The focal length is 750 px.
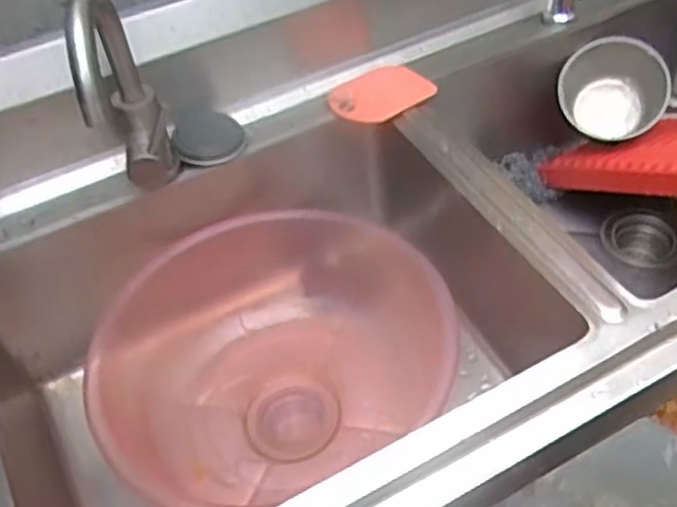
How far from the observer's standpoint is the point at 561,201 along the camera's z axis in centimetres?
104.6

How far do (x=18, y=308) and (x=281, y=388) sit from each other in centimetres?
31.1

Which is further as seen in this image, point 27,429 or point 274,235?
point 274,235

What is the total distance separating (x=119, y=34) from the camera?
0.76 metres

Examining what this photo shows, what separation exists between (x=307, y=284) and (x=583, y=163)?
1.327 ft

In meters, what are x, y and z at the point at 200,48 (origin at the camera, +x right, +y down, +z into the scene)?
(-0.156, -0.232, 0.895)

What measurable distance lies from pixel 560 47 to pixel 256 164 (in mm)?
432

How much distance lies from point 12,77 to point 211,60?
216 mm

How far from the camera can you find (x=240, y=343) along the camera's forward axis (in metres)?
0.95

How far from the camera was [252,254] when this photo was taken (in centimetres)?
98.1

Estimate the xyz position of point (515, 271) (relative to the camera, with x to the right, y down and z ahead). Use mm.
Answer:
(180, 19, 749)

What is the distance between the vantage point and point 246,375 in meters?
0.93

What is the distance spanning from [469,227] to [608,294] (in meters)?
0.19

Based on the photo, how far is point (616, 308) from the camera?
0.67 meters

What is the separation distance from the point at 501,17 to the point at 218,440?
646 millimetres

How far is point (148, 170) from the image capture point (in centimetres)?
79.0

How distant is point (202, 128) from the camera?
88.7cm

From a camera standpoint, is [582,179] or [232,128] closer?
[232,128]

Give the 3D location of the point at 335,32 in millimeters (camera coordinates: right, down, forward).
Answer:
(-2, -284, 1000)

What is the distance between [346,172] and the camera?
98.9 centimetres
